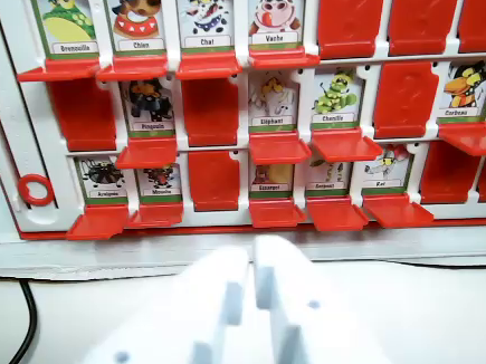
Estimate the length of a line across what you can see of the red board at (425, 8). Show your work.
Actual span ≈ 2.7 cm
Opposite edges: (393, 3), (453, 13)
Span in pixels = sqrt((453 - 393)^2 + (13 - 3)^2) = 61 px
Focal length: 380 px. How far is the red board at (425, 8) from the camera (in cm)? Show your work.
Distance from the camera = focal length * actual span / span in pixels = 380 * 2.7 / 61 = 16.8 cm
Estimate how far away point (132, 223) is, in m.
0.22
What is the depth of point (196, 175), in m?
0.21
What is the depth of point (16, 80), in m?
0.19
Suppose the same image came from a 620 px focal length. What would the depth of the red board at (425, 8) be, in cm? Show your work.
Distance from the camera = focal length * actual span / span in pixels = 620 * 2.7 / 61 = 27.4 cm
